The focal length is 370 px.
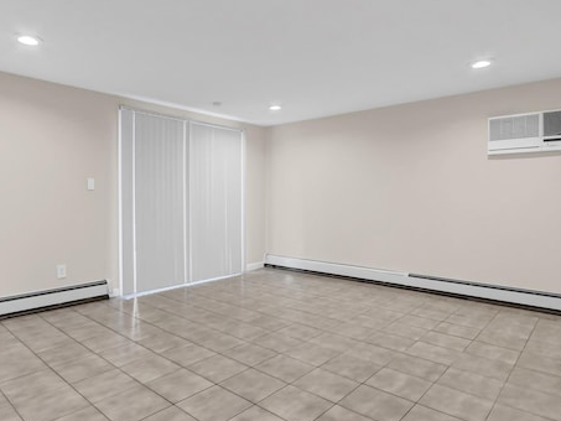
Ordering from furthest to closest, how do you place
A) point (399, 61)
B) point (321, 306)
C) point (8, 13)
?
point (321, 306), point (399, 61), point (8, 13)

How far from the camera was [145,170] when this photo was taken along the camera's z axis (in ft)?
15.4

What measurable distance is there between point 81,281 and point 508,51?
192 inches

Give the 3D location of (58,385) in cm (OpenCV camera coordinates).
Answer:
(-147, 115, 236)

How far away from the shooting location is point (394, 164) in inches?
210

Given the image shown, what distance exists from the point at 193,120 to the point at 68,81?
1831 mm

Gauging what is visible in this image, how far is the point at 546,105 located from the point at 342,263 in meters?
3.14

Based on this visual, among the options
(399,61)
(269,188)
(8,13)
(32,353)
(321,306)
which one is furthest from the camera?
(269,188)

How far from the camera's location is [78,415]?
2.06 m

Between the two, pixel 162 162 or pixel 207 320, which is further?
pixel 162 162

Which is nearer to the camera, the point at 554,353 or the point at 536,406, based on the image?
the point at 536,406

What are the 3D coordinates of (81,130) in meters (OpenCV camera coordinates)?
(-2.33, -0.93, 4.09)

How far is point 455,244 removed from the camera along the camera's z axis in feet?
16.0

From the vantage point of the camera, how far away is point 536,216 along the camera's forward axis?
171 inches

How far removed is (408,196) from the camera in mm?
5225

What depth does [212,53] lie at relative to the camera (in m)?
3.15

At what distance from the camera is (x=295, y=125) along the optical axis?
6334mm

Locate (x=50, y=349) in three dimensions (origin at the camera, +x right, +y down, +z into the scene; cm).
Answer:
(-188, 113, 290)

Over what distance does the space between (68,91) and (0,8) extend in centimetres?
181

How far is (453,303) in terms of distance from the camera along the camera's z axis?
462 centimetres

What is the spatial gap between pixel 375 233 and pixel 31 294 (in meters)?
4.40

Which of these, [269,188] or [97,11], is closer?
[97,11]

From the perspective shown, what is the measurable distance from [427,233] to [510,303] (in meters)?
1.15
